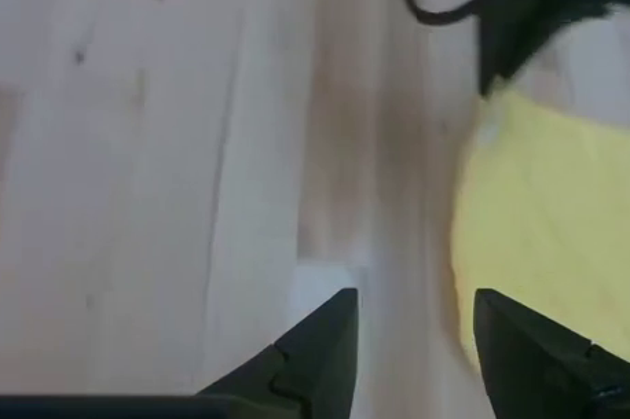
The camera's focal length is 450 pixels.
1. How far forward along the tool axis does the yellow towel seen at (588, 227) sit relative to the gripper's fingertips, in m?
0.214
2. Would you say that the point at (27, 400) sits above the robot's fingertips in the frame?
no
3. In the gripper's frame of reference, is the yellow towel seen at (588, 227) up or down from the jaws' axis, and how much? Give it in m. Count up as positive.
-0.060
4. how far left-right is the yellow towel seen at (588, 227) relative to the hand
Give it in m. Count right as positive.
+0.148
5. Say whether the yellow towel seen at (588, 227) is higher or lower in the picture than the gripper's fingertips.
higher
